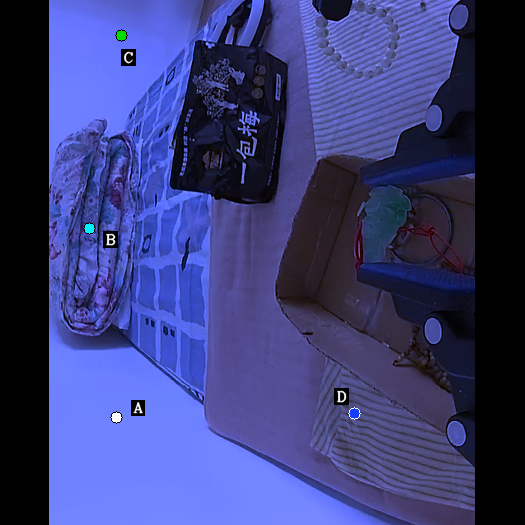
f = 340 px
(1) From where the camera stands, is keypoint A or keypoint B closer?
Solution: keypoint A
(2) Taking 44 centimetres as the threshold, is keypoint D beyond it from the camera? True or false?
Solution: False.
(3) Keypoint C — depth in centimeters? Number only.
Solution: 148.1
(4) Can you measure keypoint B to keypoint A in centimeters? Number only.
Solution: 70.0
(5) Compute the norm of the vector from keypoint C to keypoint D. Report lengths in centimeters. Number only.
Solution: 203.2
